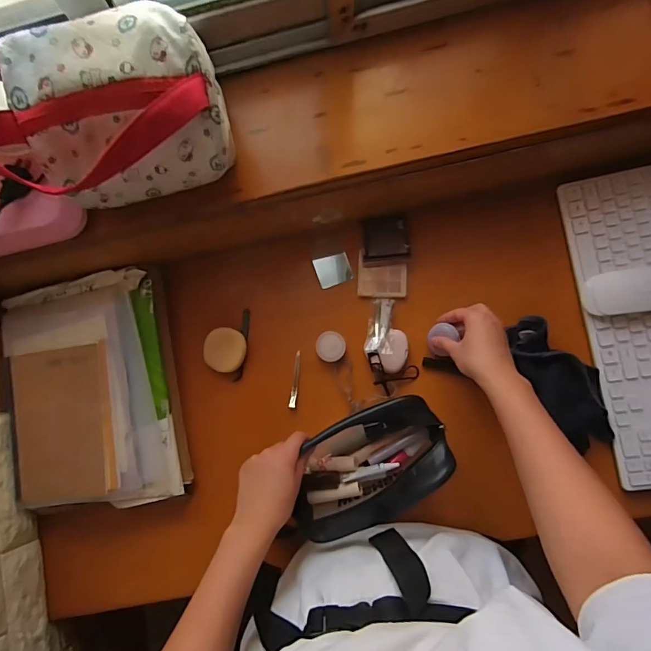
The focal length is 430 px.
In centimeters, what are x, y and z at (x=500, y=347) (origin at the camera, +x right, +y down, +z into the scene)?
(21.1, 2.9, 51.9)

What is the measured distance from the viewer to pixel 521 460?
0.432 m

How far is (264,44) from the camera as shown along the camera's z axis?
553mm

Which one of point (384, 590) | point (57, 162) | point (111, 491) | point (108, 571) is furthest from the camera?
point (108, 571)

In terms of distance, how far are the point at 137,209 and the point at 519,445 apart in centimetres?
54.0

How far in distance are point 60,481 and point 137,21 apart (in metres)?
0.567

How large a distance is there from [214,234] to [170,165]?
15.2cm

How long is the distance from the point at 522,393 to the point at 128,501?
0.534m

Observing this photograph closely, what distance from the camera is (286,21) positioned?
0.539m

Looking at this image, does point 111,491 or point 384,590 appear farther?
point 111,491

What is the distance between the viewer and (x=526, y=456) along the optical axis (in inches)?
16.83

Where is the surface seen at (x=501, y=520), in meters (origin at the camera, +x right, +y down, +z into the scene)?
(0.234, 0.262, 0.555)

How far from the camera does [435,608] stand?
366 millimetres

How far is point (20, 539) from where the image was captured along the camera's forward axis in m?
0.571

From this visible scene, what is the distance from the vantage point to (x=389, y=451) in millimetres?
545

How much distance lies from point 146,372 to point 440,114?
511 mm

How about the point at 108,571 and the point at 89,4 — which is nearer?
the point at 89,4

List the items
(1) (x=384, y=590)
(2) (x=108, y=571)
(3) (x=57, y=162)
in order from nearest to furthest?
(1) (x=384, y=590) → (3) (x=57, y=162) → (2) (x=108, y=571)

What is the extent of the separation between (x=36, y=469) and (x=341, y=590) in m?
0.474

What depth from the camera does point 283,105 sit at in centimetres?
56.3

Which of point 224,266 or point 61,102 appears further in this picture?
point 224,266

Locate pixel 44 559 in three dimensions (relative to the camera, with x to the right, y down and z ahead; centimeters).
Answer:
(-42.4, 35.4, 60.1)

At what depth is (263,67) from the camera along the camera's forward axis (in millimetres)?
571
